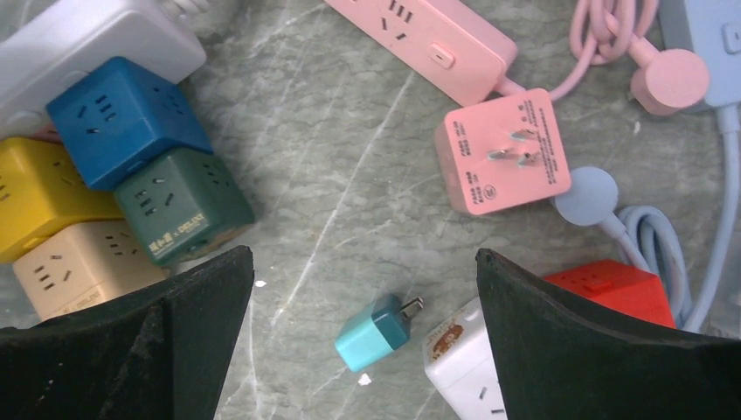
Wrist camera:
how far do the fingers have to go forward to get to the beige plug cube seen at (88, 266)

~4.0 centimetres.

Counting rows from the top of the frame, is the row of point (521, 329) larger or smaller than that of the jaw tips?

Larger.

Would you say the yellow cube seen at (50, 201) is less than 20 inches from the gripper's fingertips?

Yes.

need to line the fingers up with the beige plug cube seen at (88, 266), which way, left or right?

Left.

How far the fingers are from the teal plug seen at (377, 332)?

~10.7 centimetres.

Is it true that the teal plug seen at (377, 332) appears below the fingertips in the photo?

Yes.

